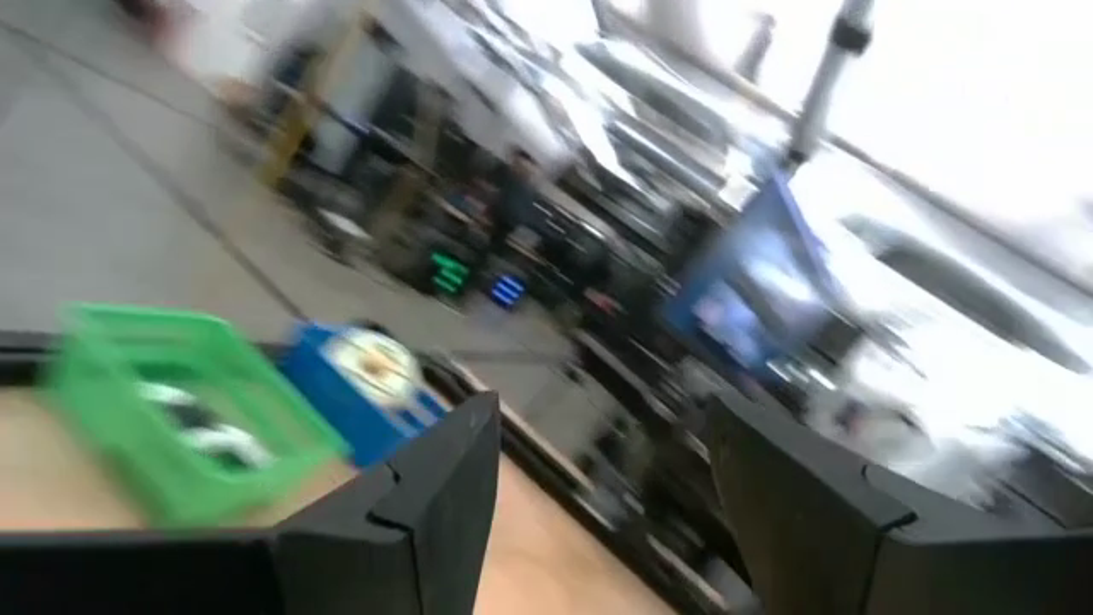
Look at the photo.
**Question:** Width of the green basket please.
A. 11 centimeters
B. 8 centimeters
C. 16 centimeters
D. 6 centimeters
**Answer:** C

